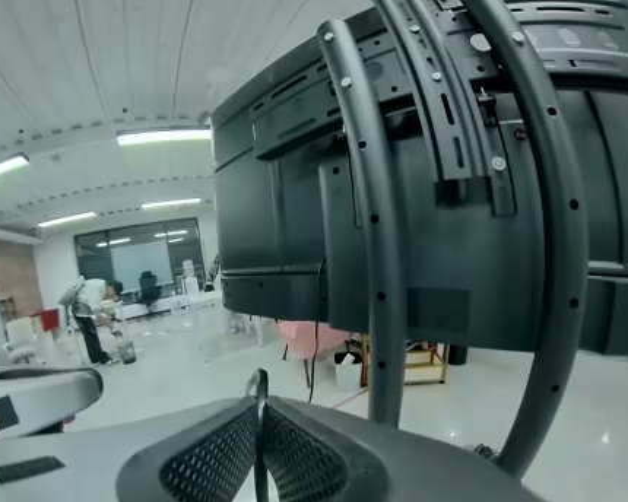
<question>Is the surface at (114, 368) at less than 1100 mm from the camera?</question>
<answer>no</answer>
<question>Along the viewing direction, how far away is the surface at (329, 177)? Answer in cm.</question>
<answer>40.9 cm</answer>
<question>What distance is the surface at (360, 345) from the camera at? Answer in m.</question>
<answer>1.792 m</answer>
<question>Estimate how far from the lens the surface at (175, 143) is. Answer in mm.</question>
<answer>2589 mm</answer>
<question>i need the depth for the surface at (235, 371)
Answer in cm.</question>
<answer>193.8 cm</answer>
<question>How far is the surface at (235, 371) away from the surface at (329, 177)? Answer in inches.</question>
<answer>86.6 in</answer>
